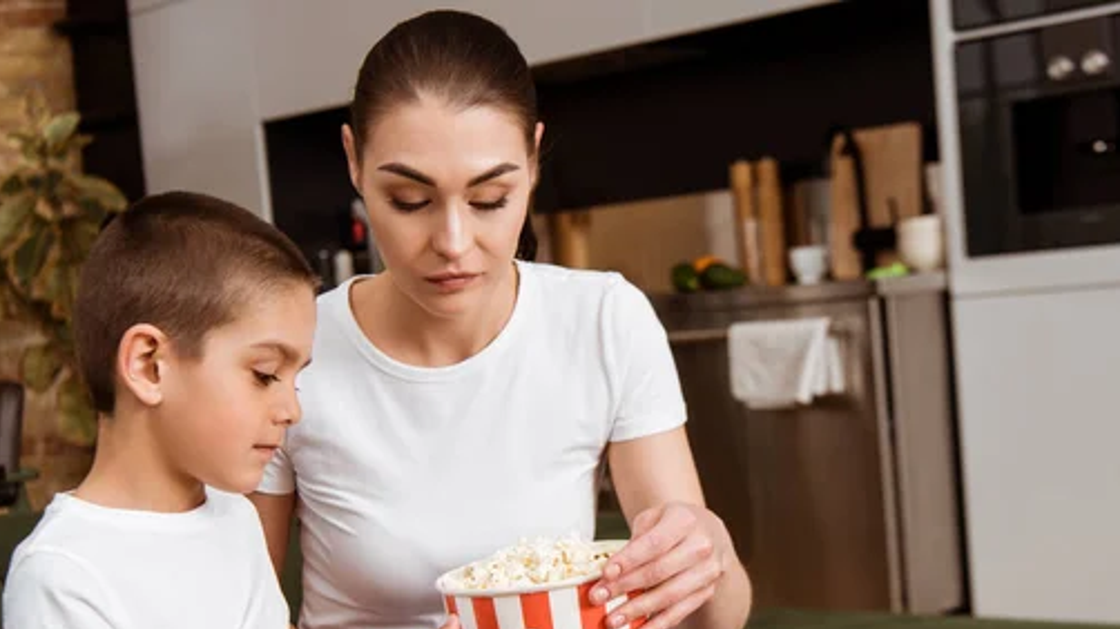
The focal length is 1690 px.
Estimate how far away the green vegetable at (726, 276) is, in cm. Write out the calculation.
Edges: (698, 277), (745, 275)
True span ≈ 12.3 cm
Span in the image = √((745 − 698)² + (277 − 275)²) = 47 px
Depth = focal length × true span / span in the image = 1690 × 12.3 / 47 = 442.3 cm
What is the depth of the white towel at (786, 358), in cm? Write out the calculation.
Edges: (728, 363), (845, 363)
True span ≈ 28.6 cm
Span in the image = 845 − 728 = 117 px
Depth = focal length × true span / span in the image = 1690 × 28.6 / 117 = 413.1 cm
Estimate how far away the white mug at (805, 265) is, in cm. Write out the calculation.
Edges: (808, 244), (808, 285)
True span ≈ 10.4 cm
Span in the image = 285 − 244 = 41 px
Depth = focal length × true span / span in the image = 1690 × 10.4 / 41 = 428.7 cm
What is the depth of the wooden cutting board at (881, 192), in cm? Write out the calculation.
Edges: (861, 128), (861, 276)
True span ≈ 37.4 cm
Span in the image = 276 − 128 = 148 px
Depth = focal length × true span / span in the image = 1690 × 37.4 / 148 = 427.1 cm
